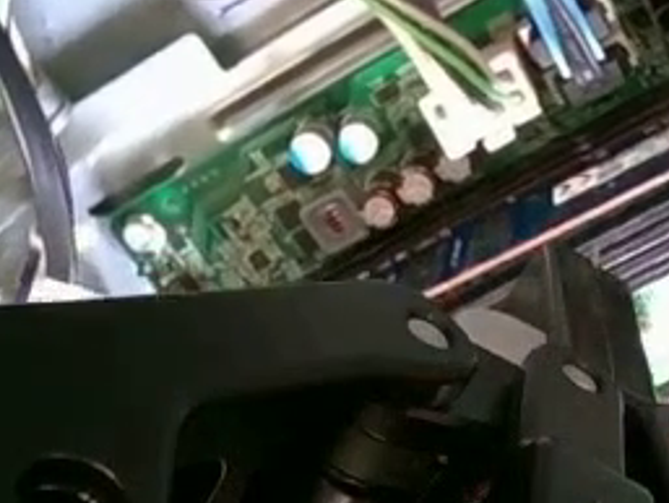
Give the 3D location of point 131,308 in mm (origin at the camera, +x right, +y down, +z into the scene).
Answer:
(-17, 5, 93)

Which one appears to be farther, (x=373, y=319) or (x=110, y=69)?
(x=110, y=69)

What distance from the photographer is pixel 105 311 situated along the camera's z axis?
0.092 metres

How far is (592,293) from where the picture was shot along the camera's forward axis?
5.68 inches

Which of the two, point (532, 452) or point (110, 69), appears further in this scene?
point (110, 69)

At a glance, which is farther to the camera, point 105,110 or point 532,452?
point 105,110

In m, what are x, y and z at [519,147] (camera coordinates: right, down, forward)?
(0.038, -0.021, 0.208)

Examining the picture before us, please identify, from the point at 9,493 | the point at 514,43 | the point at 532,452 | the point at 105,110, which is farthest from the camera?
the point at 105,110

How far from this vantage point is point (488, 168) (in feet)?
0.685

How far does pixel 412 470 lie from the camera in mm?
108

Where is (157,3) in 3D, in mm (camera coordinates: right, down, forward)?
(-35, -50, 224)

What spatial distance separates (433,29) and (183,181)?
0.276 ft

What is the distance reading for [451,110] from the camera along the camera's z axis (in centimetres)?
17.5

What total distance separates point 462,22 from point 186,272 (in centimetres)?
8.1

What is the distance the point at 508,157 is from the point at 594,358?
0.290 ft

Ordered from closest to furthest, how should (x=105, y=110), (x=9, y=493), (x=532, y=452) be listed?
(x=9, y=493)
(x=532, y=452)
(x=105, y=110)

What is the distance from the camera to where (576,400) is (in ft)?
0.364

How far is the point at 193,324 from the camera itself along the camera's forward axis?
9.5cm

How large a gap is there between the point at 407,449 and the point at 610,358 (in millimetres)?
36

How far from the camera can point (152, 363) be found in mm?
87

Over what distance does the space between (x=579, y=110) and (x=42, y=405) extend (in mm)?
149

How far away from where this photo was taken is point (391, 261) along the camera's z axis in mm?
209

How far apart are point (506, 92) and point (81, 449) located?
123 mm
